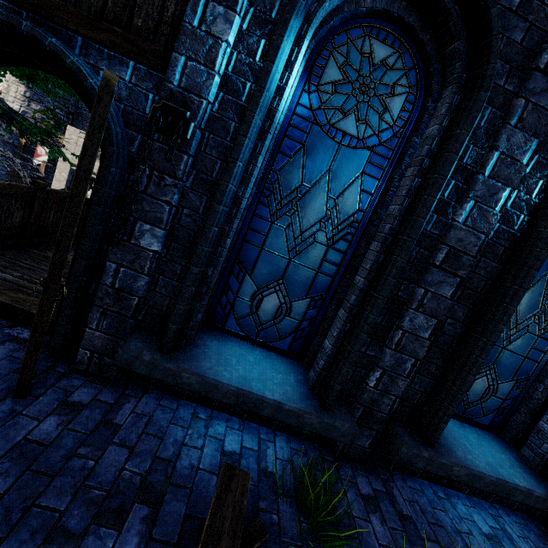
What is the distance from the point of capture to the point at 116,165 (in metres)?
2.55

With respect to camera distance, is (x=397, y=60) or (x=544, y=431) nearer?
(x=397, y=60)

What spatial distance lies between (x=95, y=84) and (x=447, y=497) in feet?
18.8

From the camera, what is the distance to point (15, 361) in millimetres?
2639

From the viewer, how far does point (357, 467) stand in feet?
10.3

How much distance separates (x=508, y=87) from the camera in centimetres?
256

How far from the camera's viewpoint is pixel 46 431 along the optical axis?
7.05 ft

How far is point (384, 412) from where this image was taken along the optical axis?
3104 millimetres

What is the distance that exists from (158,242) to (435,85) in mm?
3203

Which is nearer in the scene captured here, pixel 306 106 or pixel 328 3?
pixel 328 3

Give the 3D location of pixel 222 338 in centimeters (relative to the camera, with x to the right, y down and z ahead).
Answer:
(-61, 77, 325)

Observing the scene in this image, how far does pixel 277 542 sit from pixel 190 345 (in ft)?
5.81

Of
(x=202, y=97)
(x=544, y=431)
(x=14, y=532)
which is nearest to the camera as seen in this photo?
(x=14, y=532)

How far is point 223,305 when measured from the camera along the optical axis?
10.7 feet

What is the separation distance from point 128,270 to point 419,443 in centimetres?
355

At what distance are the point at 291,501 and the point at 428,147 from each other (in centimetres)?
343

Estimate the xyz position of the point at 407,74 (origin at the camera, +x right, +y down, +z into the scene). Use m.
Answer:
(1.39, -2.08, 2.87)

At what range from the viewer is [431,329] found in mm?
2930

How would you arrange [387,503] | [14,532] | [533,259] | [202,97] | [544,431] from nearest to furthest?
1. [14,532]
2. [202,97]
3. [533,259]
4. [387,503]
5. [544,431]

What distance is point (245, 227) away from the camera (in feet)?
10.2

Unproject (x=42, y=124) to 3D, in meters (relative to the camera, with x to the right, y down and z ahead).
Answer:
(-20.68, -13.34, 24.47)

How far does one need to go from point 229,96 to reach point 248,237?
1361mm
